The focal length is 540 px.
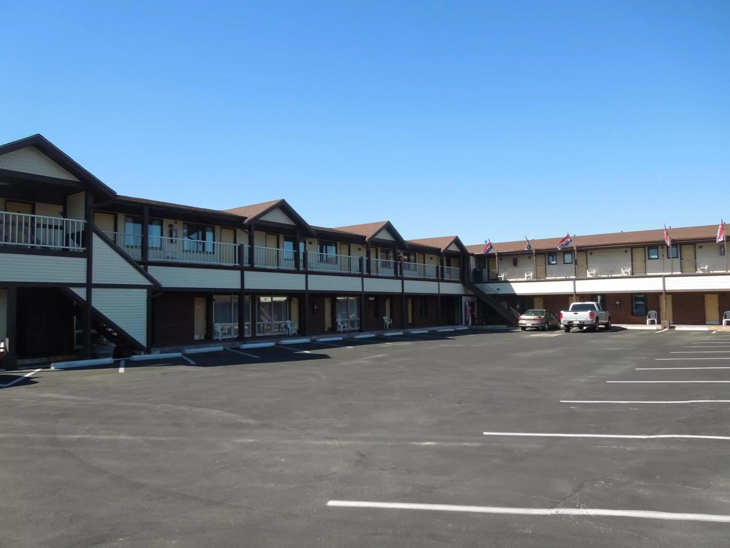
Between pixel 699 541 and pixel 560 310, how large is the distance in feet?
136

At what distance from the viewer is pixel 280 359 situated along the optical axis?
18953mm

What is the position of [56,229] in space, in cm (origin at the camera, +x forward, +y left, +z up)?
(1917, 1098, 159)

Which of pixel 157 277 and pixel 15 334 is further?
pixel 157 277

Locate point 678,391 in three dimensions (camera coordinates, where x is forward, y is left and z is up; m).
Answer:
(11.84, -6.88, -2.57)

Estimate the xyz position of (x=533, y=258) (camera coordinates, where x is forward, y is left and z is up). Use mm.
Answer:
(44625, -13917, 1280)

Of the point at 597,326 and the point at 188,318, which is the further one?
the point at 597,326

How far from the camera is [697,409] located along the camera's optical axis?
980cm

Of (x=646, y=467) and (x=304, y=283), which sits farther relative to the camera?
(x=304, y=283)

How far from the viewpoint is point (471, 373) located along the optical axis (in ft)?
49.5

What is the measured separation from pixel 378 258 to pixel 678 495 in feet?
104

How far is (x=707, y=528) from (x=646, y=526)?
0.49m

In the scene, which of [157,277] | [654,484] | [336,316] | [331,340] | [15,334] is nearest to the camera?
[654,484]

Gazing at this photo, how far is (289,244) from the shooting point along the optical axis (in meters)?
29.5

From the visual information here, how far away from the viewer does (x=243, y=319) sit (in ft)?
80.3

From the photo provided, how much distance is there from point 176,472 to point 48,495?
4.27 feet

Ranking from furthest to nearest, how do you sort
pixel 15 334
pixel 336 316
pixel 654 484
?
pixel 336 316
pixel 15 334
pixel 654 484

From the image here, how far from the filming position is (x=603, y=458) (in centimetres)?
685

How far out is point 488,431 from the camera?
8.28 metres

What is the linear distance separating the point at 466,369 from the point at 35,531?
505 inches

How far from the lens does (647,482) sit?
592 centimetres

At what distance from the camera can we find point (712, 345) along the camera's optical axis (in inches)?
890

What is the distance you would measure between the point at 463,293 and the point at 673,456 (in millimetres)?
37182
